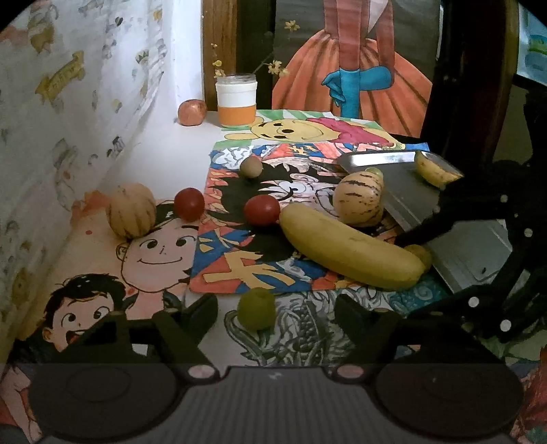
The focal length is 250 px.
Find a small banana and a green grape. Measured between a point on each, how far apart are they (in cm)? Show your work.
Small banana: pixel (432, 169), depth ≈ 30.3 cm
Green grape: pixel (257, 307), depth ≈ 14.4 cm
Offset in the image plane ≈ 27.2 cm
Depth offset = 30.3 − 14.4 = 15.9 cm
Distance = √(offset in the image plane² + depth offset²) = √(27.2² + 15.9²) = 31.5 cm
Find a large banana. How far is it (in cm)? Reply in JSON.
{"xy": [349, 251], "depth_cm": 17.7}
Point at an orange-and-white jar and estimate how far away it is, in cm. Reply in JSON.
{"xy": [237, 99], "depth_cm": 44.3}
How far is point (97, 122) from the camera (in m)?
0.203
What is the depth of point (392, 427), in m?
0.035
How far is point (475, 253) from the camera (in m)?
0.214
